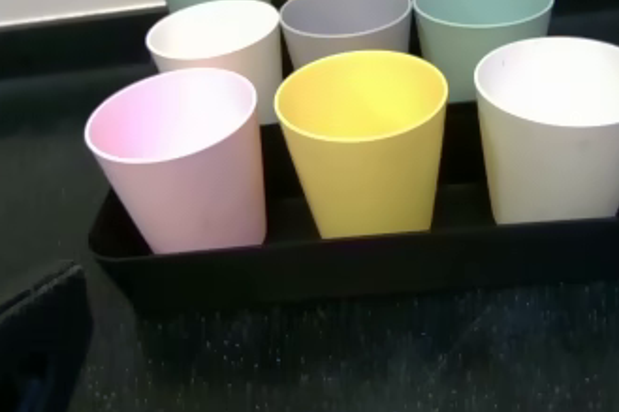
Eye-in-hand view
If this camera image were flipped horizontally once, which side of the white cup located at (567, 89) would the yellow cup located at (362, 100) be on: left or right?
right
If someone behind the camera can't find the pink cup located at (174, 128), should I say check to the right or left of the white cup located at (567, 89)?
left
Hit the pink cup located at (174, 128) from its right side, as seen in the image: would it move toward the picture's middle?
no
